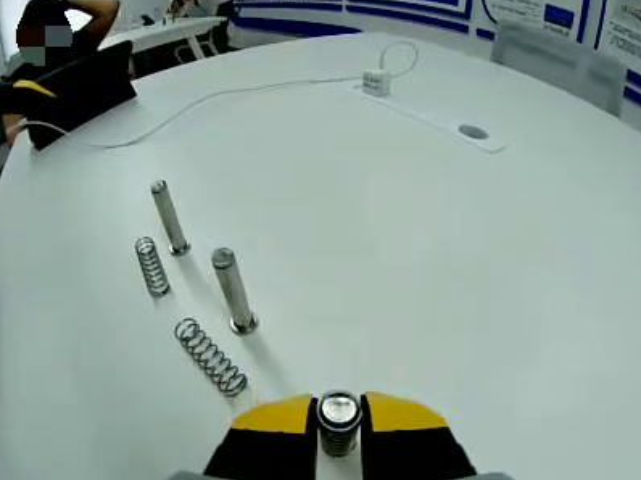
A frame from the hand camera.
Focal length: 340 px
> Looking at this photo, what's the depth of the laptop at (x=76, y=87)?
About 427 millimeters
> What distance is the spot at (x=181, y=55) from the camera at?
About 1980 millimeters
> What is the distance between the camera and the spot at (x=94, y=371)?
About 163 millimeters
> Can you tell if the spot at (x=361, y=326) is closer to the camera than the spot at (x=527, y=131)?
Yep
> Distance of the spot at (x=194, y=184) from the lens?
About 305 millimeters
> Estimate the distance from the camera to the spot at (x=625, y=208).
About 281 millimeters
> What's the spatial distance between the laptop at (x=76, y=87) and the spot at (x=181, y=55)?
About 1944 millimeters
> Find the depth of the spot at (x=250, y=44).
About 3893 millimeters
